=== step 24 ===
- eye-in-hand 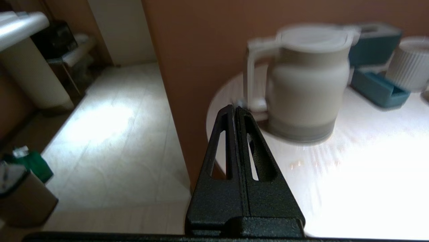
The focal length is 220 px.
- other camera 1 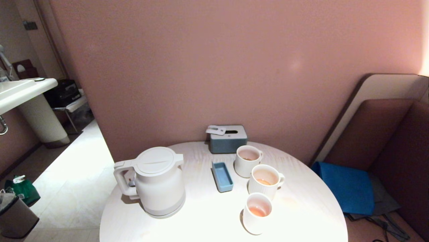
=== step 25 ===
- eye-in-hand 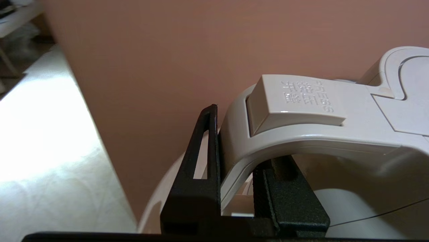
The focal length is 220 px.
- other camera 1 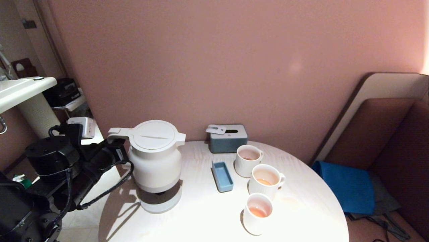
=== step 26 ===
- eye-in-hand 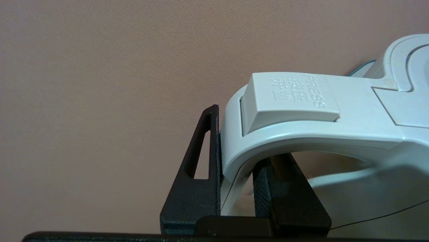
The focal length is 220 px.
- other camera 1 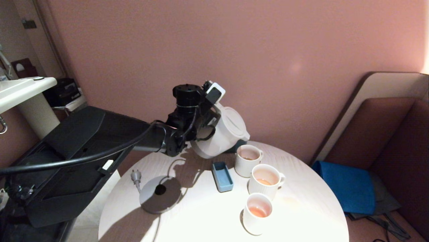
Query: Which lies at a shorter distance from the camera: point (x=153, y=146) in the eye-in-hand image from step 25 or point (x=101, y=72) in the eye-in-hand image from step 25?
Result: Point (x=101, y=72) in the eye-in-hand image from step 25 is in front.
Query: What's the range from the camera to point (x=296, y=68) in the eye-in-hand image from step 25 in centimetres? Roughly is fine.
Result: Somewhere near 44 centimetres.
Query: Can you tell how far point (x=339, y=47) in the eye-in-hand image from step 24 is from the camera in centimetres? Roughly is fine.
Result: 32 centimetres from the camera.
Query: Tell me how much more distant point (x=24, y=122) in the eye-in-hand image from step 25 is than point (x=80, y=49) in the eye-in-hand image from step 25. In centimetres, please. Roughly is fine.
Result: Something like 131 centimetres.
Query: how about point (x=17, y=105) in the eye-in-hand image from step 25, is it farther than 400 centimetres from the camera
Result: no
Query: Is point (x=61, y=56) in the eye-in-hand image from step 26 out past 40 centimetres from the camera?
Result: no
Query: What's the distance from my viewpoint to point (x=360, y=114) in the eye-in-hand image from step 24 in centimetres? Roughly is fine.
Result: Roughly 45 centimetres.
